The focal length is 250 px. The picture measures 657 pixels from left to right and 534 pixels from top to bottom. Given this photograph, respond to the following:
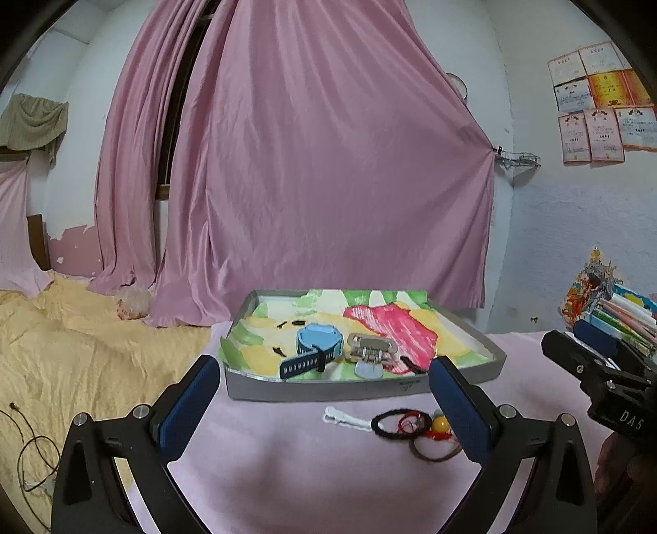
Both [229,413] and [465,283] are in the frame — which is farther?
[465,283]

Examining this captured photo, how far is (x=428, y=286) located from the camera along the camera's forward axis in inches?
43.54

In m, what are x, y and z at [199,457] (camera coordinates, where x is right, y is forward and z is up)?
(-0.097, 0.145, -0.133)

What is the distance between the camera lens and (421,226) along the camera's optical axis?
42.60 inches

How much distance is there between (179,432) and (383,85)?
1326mm

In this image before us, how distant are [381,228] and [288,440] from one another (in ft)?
3.30

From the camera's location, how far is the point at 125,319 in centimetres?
86.4

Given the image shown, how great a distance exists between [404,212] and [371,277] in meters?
0.33

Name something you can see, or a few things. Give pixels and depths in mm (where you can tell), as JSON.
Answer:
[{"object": "yellow blanket", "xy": [82, 349]}, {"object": "blue watch", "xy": [318, 343]}, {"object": "white hair clip", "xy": [343, 417], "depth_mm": 209}, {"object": "grey tray", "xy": [361, 390], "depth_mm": 229}]

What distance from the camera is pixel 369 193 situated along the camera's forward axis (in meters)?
1.03

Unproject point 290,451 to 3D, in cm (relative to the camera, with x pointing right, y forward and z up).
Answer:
(-2.8, 17.1, -13.3)

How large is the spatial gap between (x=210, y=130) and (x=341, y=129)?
576mm

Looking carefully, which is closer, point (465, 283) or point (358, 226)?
point (358, 226)

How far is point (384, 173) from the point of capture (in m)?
1.01

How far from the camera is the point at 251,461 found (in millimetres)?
155

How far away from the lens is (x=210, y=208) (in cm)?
90.6

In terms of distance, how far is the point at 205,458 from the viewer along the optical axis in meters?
0.15

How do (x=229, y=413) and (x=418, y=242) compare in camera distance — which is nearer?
(x=229, y=413)
